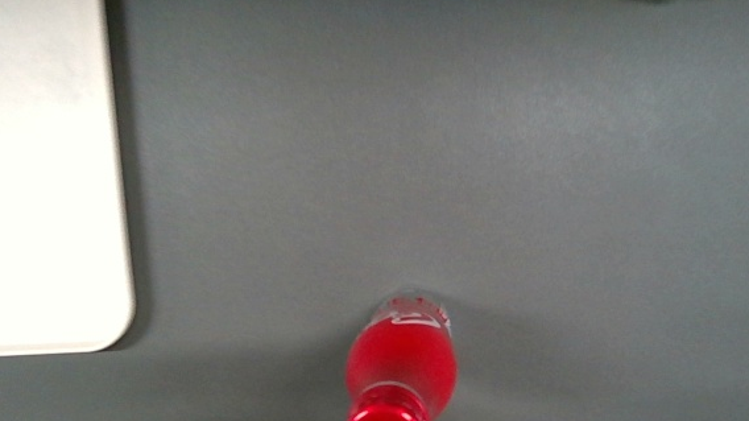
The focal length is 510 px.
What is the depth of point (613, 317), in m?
0.338
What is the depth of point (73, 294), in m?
0.353
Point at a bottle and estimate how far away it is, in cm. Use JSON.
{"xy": [401, 363], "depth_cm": 20.3}
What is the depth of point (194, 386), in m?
0.355
